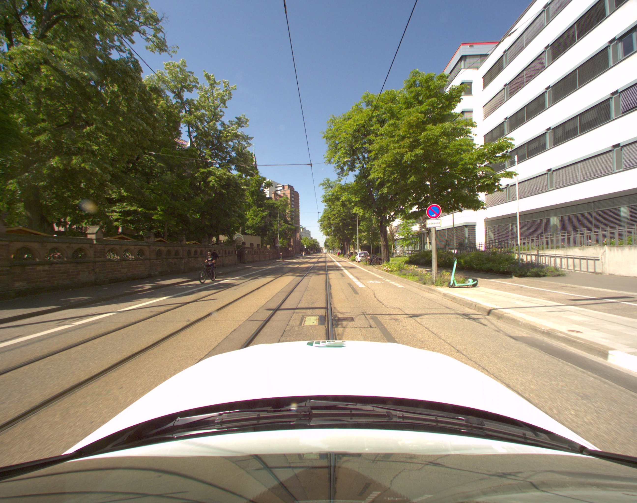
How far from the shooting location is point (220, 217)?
88.3ft

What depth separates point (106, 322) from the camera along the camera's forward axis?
5.56 metres

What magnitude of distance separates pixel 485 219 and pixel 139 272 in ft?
100

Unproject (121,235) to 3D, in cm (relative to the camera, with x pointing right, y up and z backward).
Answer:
(-1237, 89, -1462)

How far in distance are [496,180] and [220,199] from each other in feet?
92.6

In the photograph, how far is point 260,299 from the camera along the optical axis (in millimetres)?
7764

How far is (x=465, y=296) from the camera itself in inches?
291

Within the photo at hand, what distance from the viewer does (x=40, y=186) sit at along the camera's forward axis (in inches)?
488

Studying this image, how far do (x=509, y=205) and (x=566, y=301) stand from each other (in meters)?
19.7

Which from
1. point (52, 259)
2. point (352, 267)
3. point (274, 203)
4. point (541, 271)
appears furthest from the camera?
point (274, 203)

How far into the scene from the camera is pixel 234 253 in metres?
28.8

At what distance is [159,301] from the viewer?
26.6 ft

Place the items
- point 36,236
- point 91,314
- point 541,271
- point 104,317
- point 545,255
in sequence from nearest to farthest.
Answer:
point 104,317 → point 91,314 → point 36,236 → point 541,271 → point 545,255

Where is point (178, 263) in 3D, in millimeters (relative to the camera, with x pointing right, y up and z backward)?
(-10799, -991, -17768)

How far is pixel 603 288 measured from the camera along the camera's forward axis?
770 cm

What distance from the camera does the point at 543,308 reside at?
18.3 ft

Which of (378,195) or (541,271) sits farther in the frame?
(378,195)

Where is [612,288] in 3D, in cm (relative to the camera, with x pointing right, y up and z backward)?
(909, -119, -749)

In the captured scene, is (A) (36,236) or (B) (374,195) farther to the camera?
(B) (374,195)

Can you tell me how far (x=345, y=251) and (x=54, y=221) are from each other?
5126cm

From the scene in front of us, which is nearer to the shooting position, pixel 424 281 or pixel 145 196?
pixel 424 281

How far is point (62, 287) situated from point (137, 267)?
160 inches

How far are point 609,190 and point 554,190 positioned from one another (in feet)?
11.5
